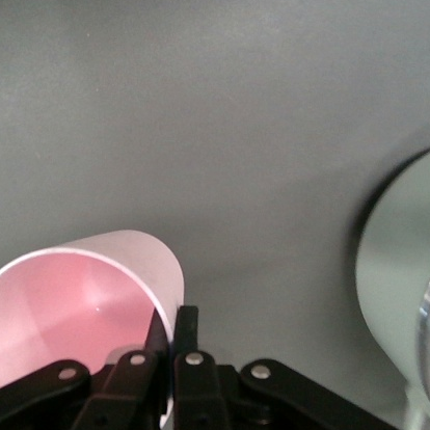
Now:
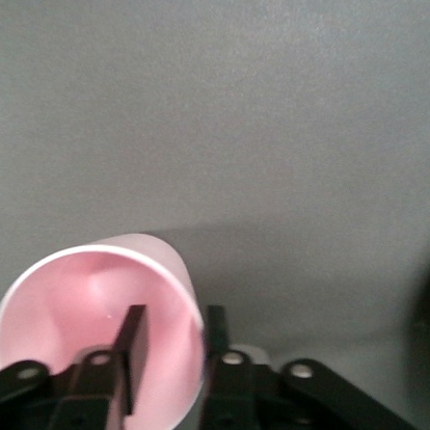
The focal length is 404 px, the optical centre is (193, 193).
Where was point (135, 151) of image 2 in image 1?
[187, 140]
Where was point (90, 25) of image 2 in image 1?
[160, 62]
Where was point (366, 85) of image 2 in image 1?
[327, 101]
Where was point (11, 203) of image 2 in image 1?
[113, 170]
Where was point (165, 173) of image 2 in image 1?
[205, 153]
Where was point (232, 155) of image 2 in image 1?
[245, 143]
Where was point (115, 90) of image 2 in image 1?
[176, 103]
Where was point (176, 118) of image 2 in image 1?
[212, 121]
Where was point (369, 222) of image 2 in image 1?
[324, 182]
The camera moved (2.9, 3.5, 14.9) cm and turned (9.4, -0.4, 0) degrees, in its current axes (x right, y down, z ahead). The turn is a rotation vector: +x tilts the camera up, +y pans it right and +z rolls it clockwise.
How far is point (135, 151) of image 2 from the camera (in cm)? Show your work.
Match in image 1: (187, 140)
Lens distortion: small
With the camera's turn undone = (187, 140) rotated by (-9.4, 0.4, 0) degrees = (190, 207)
Parallax in y = 207 - 151 = 56 px
Pixels from centre = 207 - 193 = 14 px
Depth = (focal length · move down - pixels from centre · move ahead) / parallax = (404 · 3.5 - 14 · 14.9) / 56 = (1414 - 208.6) / 56 = 1205.4 / 56 = 21.5 cm
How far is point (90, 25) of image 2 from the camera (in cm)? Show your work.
Match in image 1: (160, 62)
Lens distortion: small
With the camera's turn undone = (160, 62) rotated by (-9.4, 0.4, 0) degrees = (164, 132)
Parallax in y = 132 - 25 = 107 px
Pixels from centre = 132 - 193 = -61 px
Depth = (focal length · move down - pixels from centre · move ahead) / parallax = (404 · 3.5 - (-61) · 14.9) / 107 = (1414 - (-908.9)) / 107 = 2322.9 / 107 = 21.7 cm
